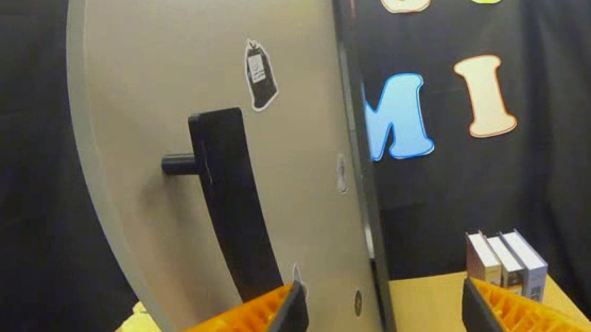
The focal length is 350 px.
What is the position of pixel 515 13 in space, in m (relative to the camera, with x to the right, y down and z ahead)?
(0.657, -0.550, 0.822)

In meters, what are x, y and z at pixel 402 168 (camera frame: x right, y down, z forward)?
(0.310, 0.009, 0.980)

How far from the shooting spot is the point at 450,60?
0.898 metres

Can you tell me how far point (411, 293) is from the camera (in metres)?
0.773

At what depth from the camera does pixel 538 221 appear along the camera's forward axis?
2.942 feet

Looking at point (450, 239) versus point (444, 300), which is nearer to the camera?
point (444, 300)

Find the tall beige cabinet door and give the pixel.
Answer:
[208, 93]

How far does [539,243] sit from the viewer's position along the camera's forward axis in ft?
2.947

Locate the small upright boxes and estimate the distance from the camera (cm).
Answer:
[505, 262], 46.8 cm

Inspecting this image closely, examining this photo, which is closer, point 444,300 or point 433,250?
point 444,300

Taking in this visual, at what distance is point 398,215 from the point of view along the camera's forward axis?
1007 mm

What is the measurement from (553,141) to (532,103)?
0.152 m

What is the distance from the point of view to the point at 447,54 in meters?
0.898

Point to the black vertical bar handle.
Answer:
[232,210]

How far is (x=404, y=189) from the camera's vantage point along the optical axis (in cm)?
98.9

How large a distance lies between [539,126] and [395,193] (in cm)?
51.1

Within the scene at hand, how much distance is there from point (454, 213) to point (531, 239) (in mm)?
292

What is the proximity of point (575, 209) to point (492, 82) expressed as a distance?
523 millimetres

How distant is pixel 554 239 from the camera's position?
852 mm
